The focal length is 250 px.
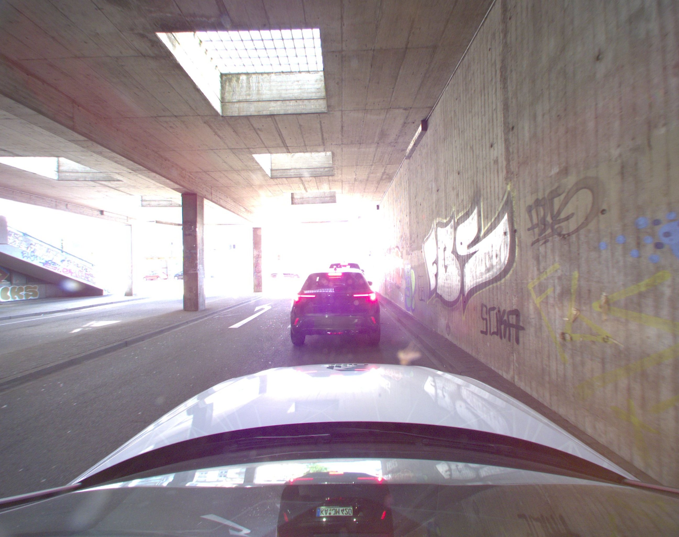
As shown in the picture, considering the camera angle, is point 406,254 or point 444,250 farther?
point 406,254

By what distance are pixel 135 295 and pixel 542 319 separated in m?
20.4

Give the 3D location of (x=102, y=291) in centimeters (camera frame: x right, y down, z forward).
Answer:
(-1508, 153, 1583)

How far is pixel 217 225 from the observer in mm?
18056

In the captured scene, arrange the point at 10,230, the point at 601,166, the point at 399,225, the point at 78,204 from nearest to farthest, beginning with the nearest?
the point at 601,166 → the point at 399,225 → the point at 10,230 → the point at 78,204

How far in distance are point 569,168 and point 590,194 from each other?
1.12 feet

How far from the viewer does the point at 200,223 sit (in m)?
8.97

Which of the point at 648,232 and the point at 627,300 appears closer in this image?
the point at 648,232

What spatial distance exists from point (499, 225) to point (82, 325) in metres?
10.6

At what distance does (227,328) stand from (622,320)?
7.08 meters

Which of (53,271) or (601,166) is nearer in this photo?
(601,166)

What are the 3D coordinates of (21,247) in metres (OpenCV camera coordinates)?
(-15.06, -0.90, 11.87)

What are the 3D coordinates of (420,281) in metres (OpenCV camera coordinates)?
(2.03, 0.39, 6.76)

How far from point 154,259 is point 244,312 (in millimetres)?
50300

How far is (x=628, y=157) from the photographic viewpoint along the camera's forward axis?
1823 mm

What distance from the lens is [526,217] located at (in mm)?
2825

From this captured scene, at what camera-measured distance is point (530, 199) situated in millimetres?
2784

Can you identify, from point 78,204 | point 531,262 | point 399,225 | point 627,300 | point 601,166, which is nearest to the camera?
point 627,300

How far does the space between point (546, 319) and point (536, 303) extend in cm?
20

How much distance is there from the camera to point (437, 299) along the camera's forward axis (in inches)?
221

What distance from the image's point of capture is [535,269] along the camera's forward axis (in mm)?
2718

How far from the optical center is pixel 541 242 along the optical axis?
258 cm

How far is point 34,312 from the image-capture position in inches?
401
